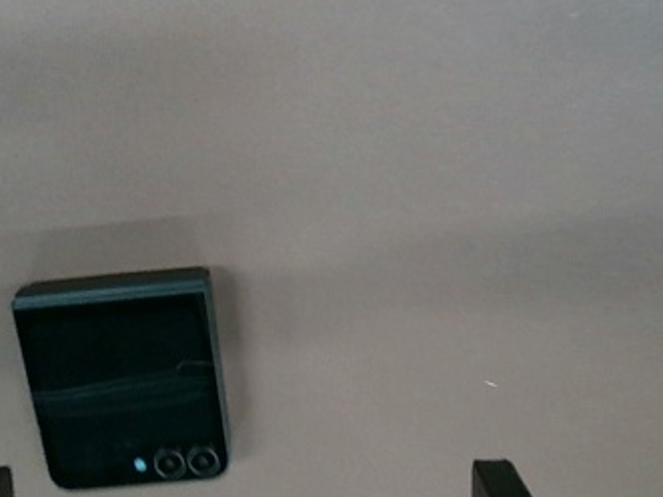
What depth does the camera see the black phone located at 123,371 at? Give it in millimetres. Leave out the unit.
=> 284
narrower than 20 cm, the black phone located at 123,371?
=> Yes.
